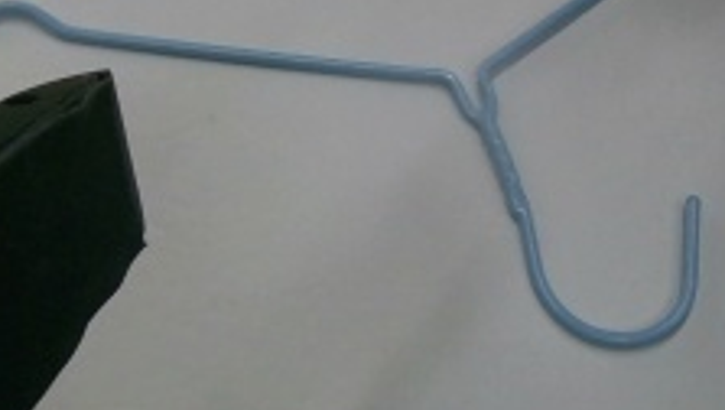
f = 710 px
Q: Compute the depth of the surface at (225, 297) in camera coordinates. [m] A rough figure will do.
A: About 0.20 m.
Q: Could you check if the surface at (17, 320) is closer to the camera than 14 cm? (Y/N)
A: Y.
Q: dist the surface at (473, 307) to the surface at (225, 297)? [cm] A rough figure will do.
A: About 7 cm.
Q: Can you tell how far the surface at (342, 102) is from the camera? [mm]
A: About 228 mm.
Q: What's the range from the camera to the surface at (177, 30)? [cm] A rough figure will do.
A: About 24 cm.
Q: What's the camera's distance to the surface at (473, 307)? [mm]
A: About 196 mm.
